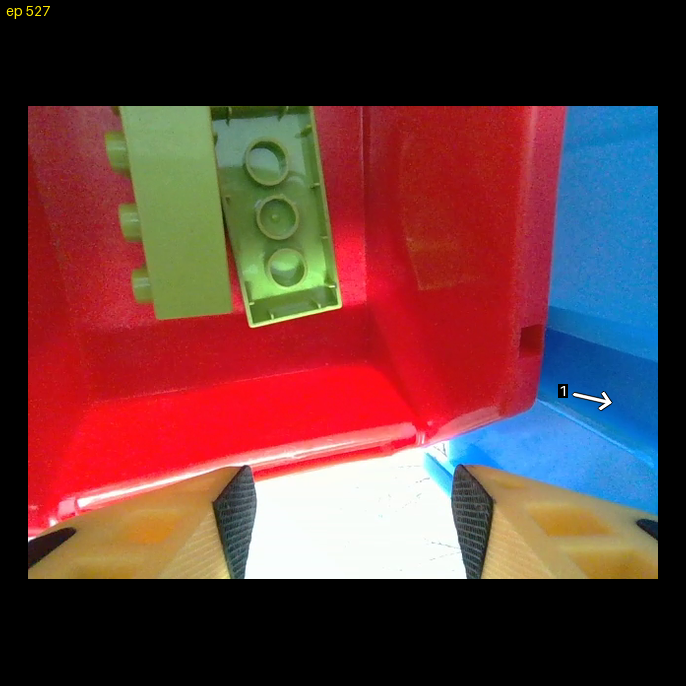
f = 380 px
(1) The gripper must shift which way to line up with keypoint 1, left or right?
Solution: right
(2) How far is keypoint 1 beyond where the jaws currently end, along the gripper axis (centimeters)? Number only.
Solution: 0.6
